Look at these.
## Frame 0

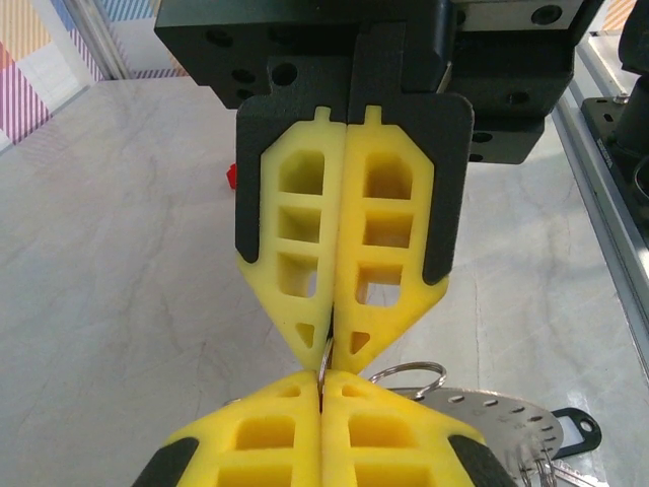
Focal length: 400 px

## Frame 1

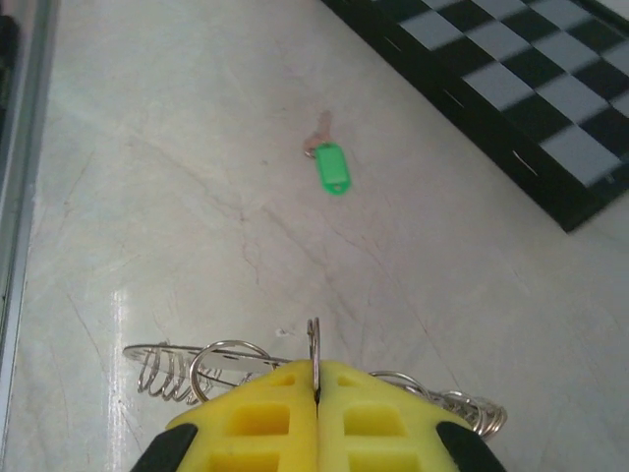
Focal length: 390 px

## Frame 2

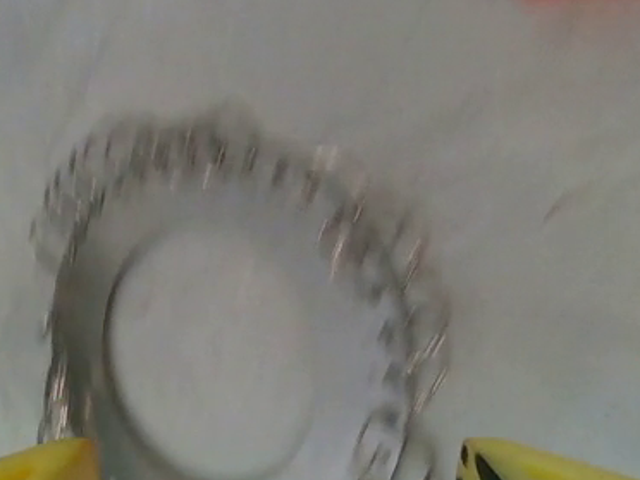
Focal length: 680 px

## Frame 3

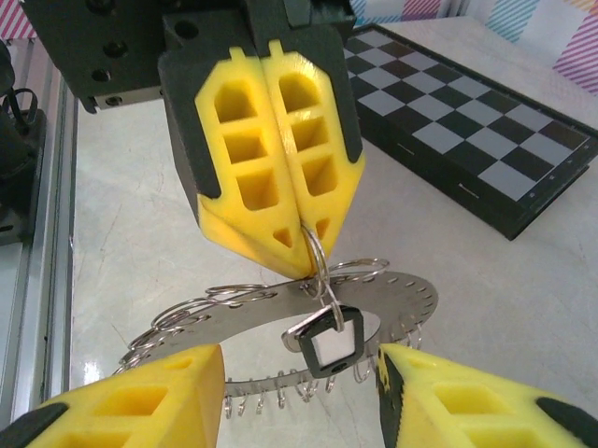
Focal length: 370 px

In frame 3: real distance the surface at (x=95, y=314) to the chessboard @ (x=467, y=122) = 406 mm
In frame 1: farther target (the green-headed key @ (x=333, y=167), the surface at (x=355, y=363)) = The green-headed key @ (x=333, y=167)
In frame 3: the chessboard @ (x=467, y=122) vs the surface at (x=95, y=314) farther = The chessboard @ (x=467, y=122)
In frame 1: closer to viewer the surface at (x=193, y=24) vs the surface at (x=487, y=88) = The surface at (x=487, y=88)
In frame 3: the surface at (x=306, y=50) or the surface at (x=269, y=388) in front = The surface at (x=306, y=50)
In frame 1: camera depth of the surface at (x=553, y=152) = 270 mm
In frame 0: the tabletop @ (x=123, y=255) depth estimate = 367 mm
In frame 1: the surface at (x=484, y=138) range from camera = 310 mm
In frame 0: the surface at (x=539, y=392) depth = 230 mm
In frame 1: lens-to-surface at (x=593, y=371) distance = 239 mm
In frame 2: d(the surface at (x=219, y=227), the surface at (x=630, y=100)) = 120 mm
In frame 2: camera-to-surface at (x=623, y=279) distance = 162 mm
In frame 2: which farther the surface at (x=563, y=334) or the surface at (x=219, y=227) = The surface at (x=219, y=227)
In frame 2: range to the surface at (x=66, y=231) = 248 mm
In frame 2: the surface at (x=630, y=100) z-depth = 159 mm
